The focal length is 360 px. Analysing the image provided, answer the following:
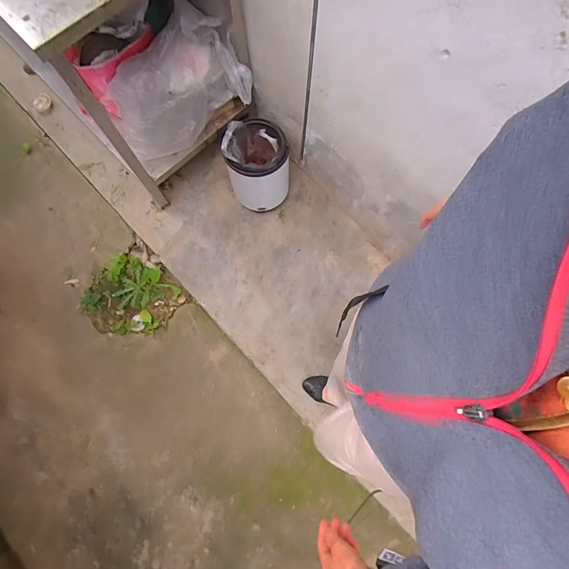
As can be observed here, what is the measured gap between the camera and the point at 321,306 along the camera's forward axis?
56.97 inches

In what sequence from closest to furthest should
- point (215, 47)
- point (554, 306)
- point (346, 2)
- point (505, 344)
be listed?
1. point (554, 306)
2. point (505, 344)
3. point (346, 2)
4. point (215, 47)

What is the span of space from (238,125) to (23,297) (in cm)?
118.7

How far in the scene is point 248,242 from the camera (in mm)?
1512

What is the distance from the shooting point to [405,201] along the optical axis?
3.975 feet

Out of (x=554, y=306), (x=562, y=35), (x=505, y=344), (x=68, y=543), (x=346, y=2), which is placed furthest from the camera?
(x=68, y=543)

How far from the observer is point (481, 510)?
192 millimetres

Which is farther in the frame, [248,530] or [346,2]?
[248,530]

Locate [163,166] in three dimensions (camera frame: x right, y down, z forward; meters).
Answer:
(-0.461, -0.450, 1.367)

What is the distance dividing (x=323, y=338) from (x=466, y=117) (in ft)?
3.018

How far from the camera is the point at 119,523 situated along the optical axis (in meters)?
1.344

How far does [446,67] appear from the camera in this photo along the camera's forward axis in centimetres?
76.9

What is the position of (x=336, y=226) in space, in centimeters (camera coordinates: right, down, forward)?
(22.5, -24.9, 154.1)

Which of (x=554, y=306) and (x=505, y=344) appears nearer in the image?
(x=554, y=306)

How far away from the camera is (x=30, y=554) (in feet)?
4.214

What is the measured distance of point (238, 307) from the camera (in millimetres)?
1449

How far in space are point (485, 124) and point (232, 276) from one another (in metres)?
1.000

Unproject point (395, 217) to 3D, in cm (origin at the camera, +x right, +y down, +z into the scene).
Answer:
(40.6, -24.5, 131.3)

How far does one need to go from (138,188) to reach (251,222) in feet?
1.735

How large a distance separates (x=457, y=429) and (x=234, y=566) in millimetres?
1508

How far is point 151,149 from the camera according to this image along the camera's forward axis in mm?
1301

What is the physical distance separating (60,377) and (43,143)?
104.2 centimetres
